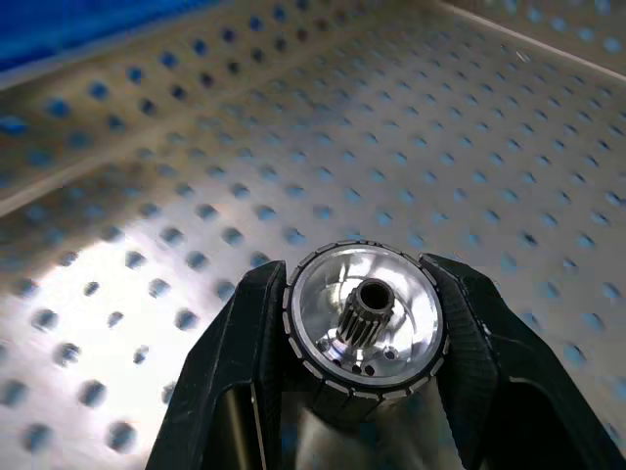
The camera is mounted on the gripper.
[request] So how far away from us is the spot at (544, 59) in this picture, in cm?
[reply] 20.7 centimeters
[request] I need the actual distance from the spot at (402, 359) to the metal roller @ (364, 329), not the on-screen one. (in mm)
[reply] 11 millimeters
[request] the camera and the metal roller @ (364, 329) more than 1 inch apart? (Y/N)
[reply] Y
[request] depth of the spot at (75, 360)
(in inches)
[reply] 4.2 inches
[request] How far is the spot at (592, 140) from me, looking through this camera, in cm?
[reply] 17.1 centimeters
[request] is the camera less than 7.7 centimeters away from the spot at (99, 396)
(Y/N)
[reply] N
